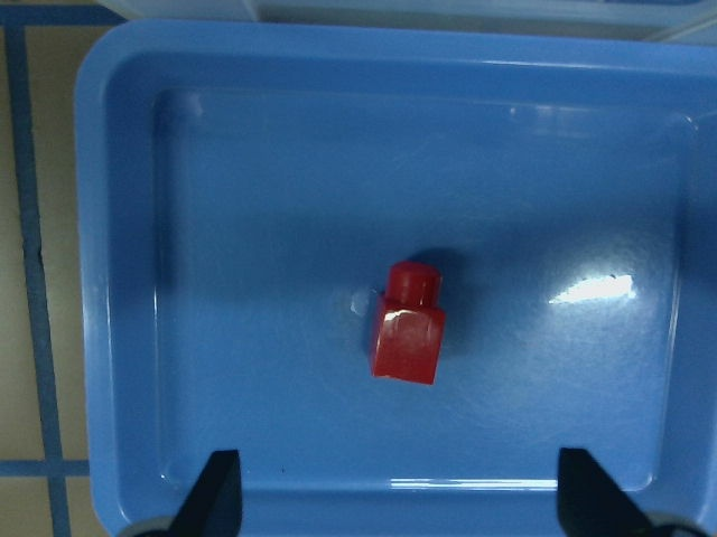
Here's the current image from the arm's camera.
The picture puts point (278, 490) at a depth of 29.1 centimetres.
The estimated distance from point (103, 324) to point (80, 335) is 3.5 centimetres.
From the lens, point (103, 324) is about 25.5 centimetres away.
Going straight from point (221, 199) to point (555, 437) covers 22.7 centimetres.
From the lens, point (221, 199) is about 27.1 centimetres away.
The distance from the camera to point (434, 474) is 29.4 centimetres.
The camera sees point (555, 437) at a depth of 29.3 centimetres.
The direct distance between point (434, 474) and point (71, 190) works out to 24.9 centimetres.
